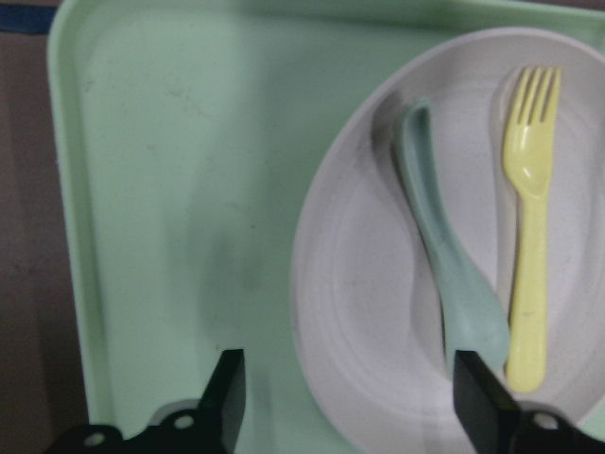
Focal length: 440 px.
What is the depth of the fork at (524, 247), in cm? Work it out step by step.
Actual size ≈ 16.5 cm
Edges: (517, 391), (534, 67)
Size in pixels = √((534 − 517)² + (391 − 67)²) = 324 px
Depth = focal length × actual size / size in pixels = 440 × 16.5 / 324 = 22.4 cm
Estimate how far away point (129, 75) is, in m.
0.173
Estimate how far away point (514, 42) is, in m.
0.202
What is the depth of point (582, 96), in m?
0.219
